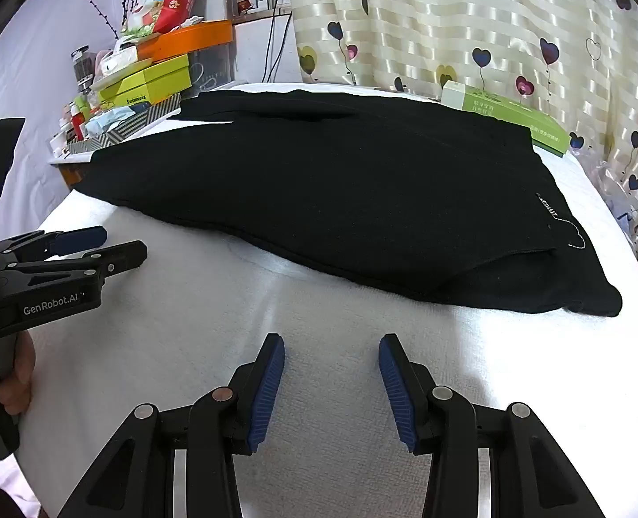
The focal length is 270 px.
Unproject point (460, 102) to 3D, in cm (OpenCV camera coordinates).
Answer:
(22.7, -26.1, 34.8)

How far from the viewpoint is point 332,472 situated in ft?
0.277

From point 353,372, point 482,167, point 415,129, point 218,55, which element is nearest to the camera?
point 353,372

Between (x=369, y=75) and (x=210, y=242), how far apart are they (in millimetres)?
565

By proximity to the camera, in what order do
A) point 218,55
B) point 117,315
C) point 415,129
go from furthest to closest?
point 218,55 > point 415,129 > point 117,315

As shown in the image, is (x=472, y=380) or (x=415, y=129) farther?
(x=415, y=129)

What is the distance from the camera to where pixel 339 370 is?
0.115 meters

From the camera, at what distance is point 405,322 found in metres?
0.130

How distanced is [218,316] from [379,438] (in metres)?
0.100

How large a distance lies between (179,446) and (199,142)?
1.016 ft

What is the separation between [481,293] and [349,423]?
0.310 ft

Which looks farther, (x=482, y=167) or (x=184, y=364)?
(x=482, y=167)

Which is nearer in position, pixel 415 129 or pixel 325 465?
pixel 325 465

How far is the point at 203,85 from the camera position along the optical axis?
0.603m

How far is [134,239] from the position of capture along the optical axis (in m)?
0.184

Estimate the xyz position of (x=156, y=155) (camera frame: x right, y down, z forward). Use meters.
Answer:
(-0.197, -0.128, 0.273)

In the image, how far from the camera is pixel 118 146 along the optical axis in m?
0.310

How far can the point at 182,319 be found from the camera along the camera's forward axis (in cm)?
13.5

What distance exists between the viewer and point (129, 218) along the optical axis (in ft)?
0.667

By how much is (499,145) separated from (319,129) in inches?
8.83

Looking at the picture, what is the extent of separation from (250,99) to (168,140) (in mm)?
126

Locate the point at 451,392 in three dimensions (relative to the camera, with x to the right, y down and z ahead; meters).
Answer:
(0.042, 0.042, 0.071)

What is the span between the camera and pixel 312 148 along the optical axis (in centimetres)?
23.6
